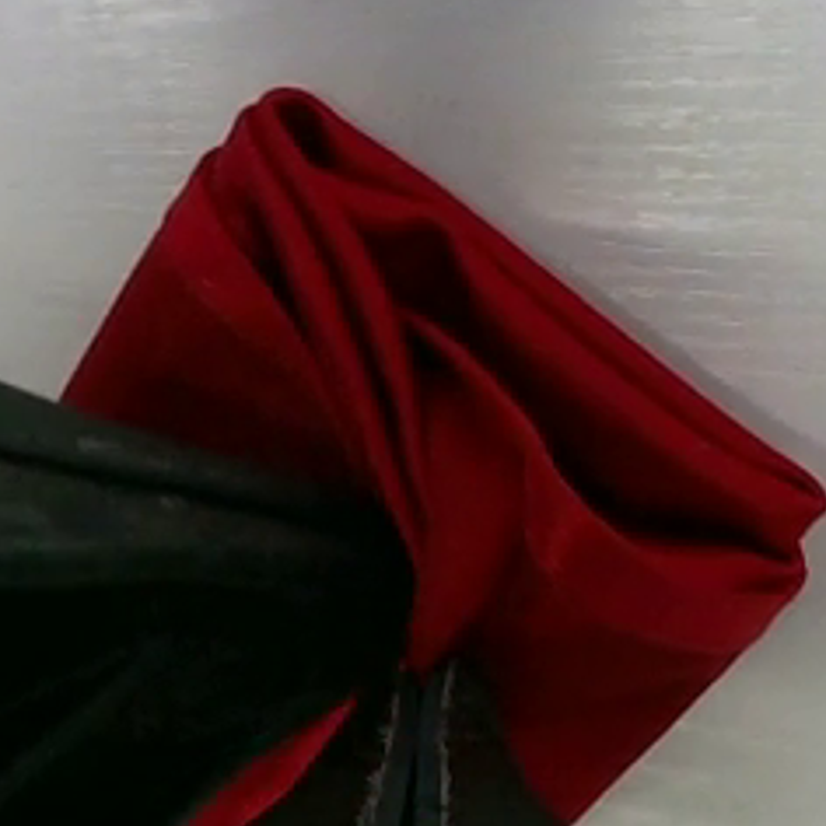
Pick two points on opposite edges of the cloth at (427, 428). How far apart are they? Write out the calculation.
Real size ~ 8.1 cm
Edges: (169, 211), (718, 673)
Apparent size = sqrt((718 - 169)**2 + (673 - 211)**2) = 718 px
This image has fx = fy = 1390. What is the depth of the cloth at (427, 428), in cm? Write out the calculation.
Depth = focal length * real size / apparent size = 1390 * 8.1 / 718 = 15.7 cm
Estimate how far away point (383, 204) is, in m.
0.154
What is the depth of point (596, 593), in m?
0.147
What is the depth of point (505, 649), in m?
0.152
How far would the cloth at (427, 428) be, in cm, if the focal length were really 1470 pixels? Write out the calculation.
Depth = focal length * real size / apparent size = 1470 * 8.1 / 718 = 16.6 cm
